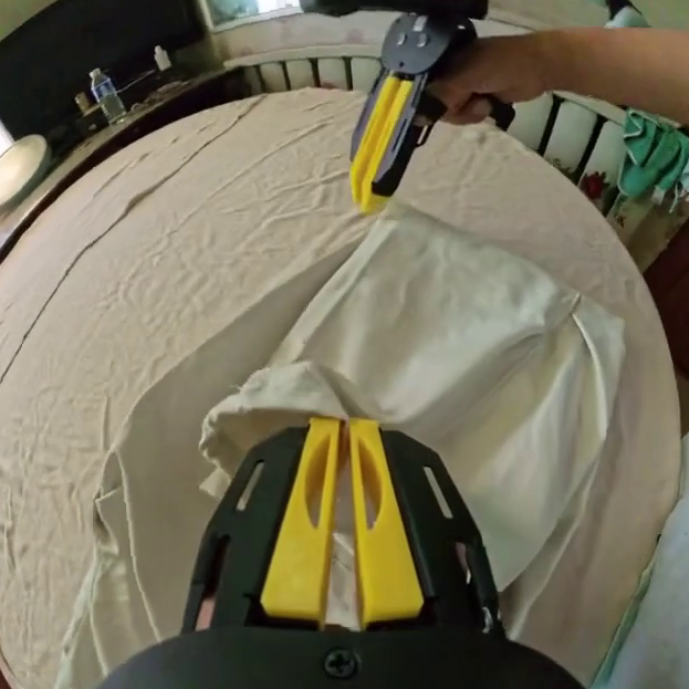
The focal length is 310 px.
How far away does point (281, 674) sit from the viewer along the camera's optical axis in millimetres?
31

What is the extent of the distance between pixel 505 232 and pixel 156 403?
1.271 feet

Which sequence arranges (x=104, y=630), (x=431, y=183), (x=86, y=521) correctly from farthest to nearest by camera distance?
(x=431, y=183) > (x=86, y=521) > (x=104, y=630)

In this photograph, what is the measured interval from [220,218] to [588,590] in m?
0.55

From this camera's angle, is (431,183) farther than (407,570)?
Yes

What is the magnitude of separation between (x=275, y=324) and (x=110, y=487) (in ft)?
0.59

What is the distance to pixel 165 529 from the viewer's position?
17.0cm

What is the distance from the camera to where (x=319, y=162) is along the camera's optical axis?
44.1cm

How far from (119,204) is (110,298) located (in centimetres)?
27.8

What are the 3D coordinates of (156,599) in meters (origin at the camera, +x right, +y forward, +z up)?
(-0.137, 0.143, -0.168)

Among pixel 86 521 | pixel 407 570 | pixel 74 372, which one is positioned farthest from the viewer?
pixel 74 372

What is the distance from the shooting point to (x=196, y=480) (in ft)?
0.64

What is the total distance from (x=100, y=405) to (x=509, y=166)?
626 millimetres

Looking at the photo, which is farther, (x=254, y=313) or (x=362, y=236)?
(x=362, y=236)

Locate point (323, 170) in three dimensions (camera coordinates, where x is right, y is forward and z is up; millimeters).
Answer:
(-29, 424, 252)

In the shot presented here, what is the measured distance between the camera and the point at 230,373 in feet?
0.75

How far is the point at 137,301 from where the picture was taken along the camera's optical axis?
1.084 feet

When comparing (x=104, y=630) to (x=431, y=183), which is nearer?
(x=104, y=630)

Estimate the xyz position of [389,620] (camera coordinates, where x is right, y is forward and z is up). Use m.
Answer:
(0.010, 0.048, -0.057)

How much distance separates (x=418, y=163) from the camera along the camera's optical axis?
420 mm

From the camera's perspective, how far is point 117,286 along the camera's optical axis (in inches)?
13.87

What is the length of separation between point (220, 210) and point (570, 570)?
0.54 m

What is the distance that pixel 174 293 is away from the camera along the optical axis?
1.070 ft
